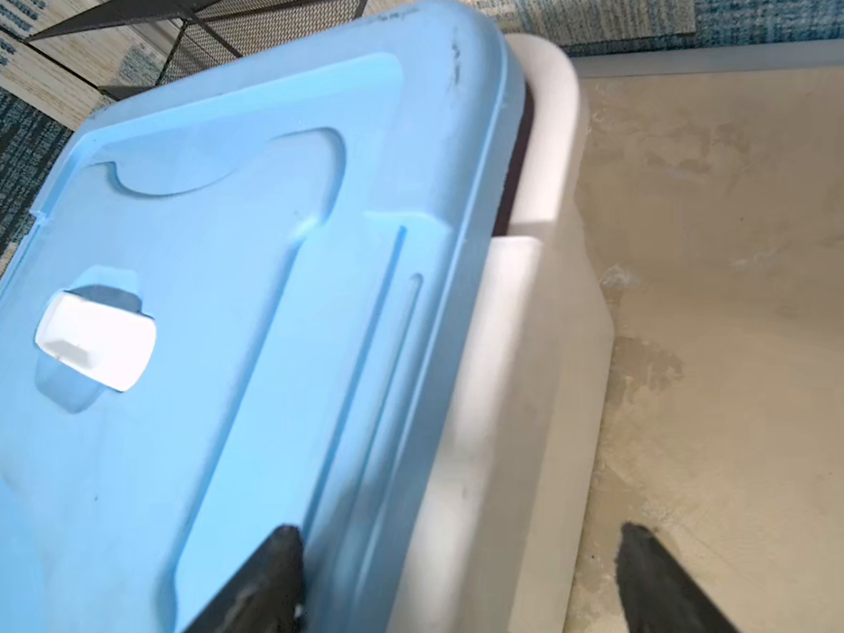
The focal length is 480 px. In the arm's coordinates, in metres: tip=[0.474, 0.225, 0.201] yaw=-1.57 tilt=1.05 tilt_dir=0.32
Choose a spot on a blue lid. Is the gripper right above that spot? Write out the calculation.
Blue lid: at (275, 199)
Going straight down, the gripper lands at: (466, 560)
Offset right in the picture ≈ -0.062 m
Offset up in the picture ≈ 0.099 m
Picture right, in the arm's axes = (cos(yaw), sin(yaw)) = (cos(-1.57), sin(-1.57)) = (0.001, -1.000)
Picture up, in the arm's axes = (-sin(yaw), cos(yaw)) = (1.000, 0.001)
Move = offset right × picture right + offset up × picture up = -0.062 × (0.001, -1.000) + 0.099 × (1.000, 0.001) = (0.099, 0.062) m
Goal = tip + move = (0.474, 0.225) + (0.099, 0.062) = (0.573, 0.287) m
Length of the move = √(0.099² + 0.062²) = 0.117 m
Lined up (within 0.02 m)? 0.117 ≥ 0.02, so no
